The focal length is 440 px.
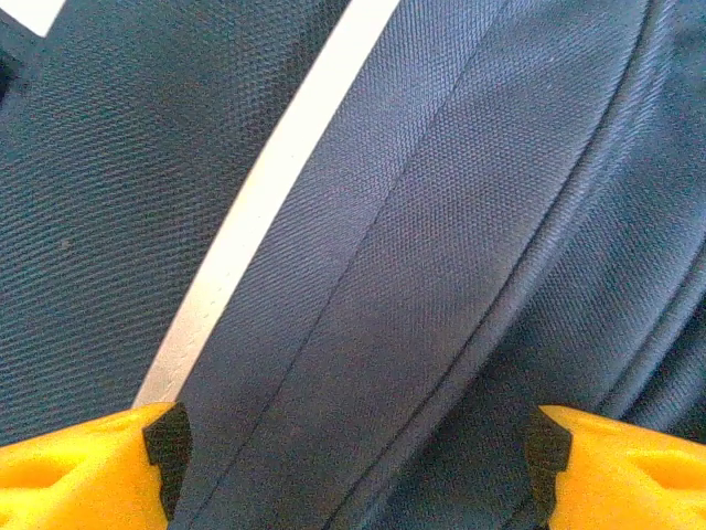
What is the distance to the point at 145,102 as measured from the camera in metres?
0.110

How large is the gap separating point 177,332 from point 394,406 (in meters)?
0.056

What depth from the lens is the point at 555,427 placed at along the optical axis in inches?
3.20

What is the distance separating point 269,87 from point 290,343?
6.0 centimetres

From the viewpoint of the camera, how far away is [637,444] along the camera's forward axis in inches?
2.84

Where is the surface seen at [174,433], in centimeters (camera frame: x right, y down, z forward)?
(-3.6, 3.4, 8.8)

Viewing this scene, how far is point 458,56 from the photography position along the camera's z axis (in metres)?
0.096

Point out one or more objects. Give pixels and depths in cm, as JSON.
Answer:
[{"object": "student bag", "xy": [441, 220], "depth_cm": 9.6}]

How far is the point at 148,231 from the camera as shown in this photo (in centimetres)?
11.0

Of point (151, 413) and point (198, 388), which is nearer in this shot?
point (151, 413)

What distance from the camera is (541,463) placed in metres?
0.088

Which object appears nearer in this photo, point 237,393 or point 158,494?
point 158,494

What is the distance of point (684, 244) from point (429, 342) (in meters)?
0.058

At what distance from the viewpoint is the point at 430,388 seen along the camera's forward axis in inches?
3.78

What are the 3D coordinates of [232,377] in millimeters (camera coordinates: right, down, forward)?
(-29, 26, 105)

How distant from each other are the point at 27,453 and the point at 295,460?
5.4 centimetres

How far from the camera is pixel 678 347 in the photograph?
95 mm
